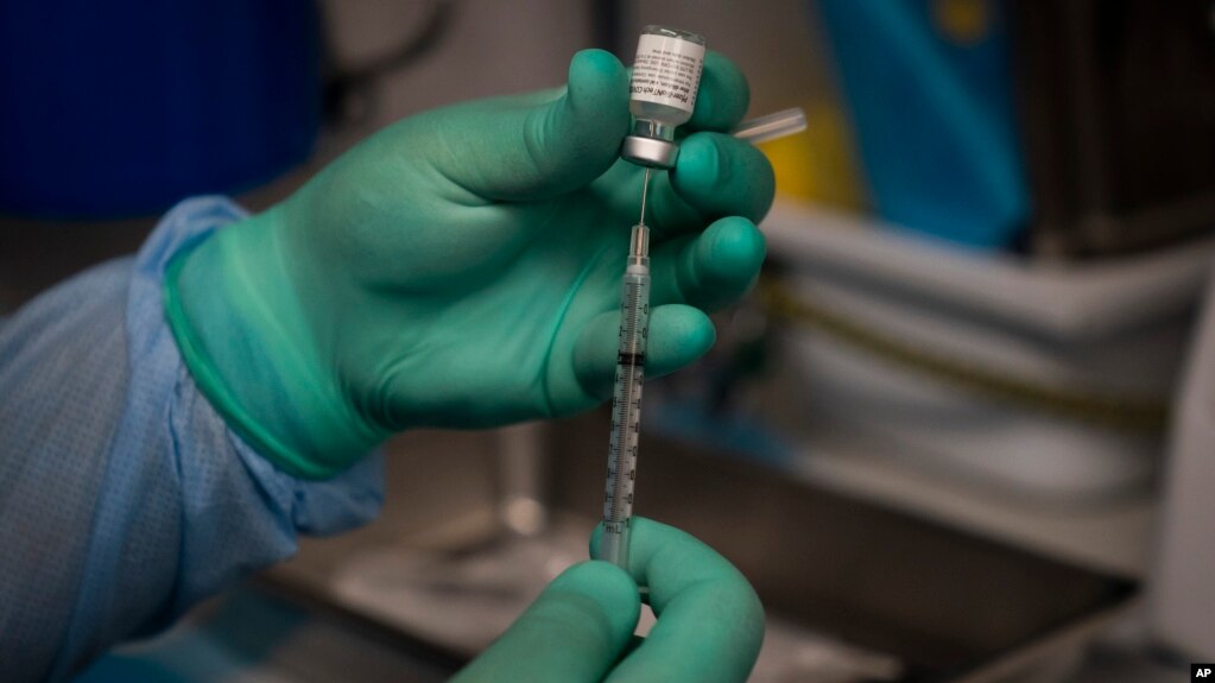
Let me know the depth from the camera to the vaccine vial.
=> approximately 19.0 inches
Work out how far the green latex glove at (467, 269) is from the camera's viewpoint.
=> approximately 21.4 inches
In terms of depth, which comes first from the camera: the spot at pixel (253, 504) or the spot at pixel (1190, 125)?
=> the spot at pixel (253, 504)
